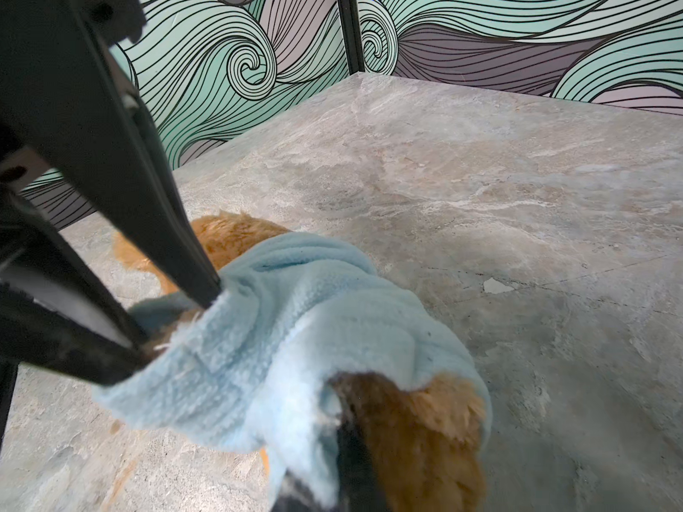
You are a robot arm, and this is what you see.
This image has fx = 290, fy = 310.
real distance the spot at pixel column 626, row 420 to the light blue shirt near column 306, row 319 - 201mm
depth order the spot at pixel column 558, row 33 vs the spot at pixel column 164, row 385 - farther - the spot at pixel column 558, row 33
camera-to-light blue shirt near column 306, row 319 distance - 81mm
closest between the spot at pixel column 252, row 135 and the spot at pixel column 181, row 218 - the spot at pixel column 181, row 218
